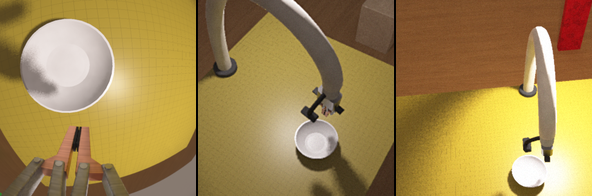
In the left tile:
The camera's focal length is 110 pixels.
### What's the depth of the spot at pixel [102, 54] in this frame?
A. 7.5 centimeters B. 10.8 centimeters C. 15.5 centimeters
C

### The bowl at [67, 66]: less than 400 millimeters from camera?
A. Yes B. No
A

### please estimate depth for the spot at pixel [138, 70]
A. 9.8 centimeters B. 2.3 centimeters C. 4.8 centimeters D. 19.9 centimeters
D

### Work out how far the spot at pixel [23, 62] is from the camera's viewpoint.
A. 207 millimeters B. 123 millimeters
B

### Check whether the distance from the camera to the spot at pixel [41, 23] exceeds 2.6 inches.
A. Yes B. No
A

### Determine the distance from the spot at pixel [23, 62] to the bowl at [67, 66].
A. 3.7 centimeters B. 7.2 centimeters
B

